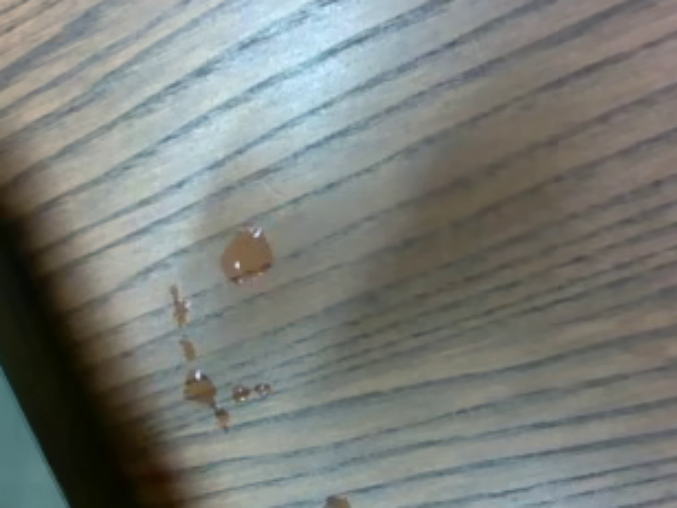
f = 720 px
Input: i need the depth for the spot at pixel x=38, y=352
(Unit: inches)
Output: That's 7.3in.
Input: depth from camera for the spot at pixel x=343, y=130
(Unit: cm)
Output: Roughly 18.6cm.
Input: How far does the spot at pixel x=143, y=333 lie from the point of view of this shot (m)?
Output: 0.199m or so.
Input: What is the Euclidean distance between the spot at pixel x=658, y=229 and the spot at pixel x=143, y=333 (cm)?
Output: Close to 13.4cm.
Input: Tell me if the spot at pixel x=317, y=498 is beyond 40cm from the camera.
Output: No
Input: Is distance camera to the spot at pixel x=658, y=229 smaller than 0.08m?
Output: No
